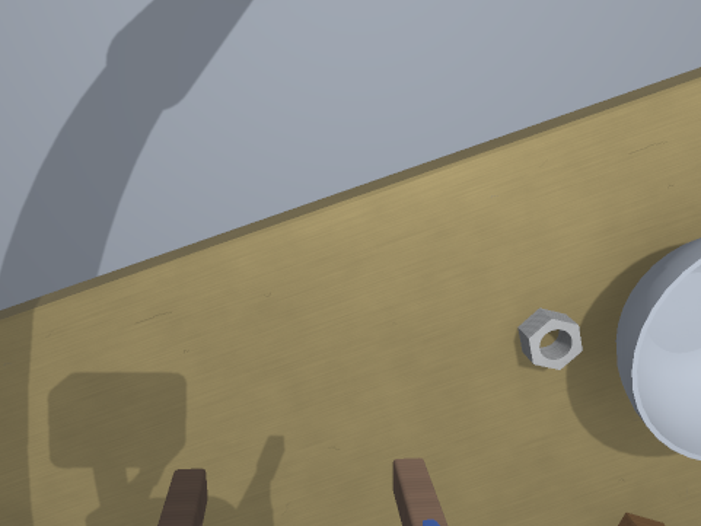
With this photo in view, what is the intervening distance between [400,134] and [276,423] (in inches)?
28.54

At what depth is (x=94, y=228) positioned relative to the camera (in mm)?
984

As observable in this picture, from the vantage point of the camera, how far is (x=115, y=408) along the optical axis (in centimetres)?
35.6

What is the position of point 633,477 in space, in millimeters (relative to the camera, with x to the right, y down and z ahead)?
(203, 154, 421)

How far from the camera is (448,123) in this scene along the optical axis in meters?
1.002

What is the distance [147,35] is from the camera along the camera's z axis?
0.894 metres

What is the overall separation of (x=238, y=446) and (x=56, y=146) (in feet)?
2.558

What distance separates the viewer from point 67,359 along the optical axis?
34.1cm

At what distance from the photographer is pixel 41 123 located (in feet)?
3.005

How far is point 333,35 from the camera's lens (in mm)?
930

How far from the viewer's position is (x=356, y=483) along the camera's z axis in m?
0.395

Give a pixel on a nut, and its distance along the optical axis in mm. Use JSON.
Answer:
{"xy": [558, 347], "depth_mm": 371}

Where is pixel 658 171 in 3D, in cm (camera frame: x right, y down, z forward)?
(18.7, -5.7, 34.8)

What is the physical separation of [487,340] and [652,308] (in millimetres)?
99
